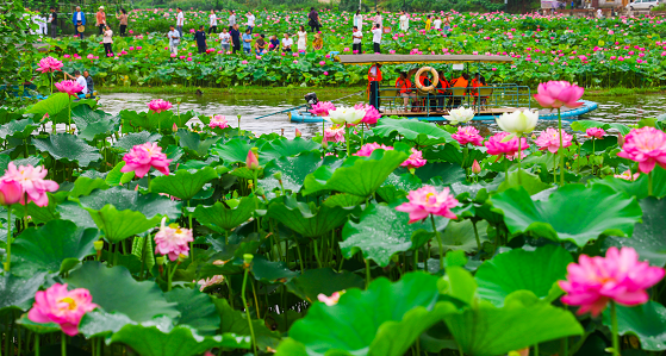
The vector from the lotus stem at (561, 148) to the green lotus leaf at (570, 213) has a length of 0.27 meters.
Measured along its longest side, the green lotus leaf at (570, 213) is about 0.51 meters.
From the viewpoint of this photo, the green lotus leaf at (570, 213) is 2.95 meters away.
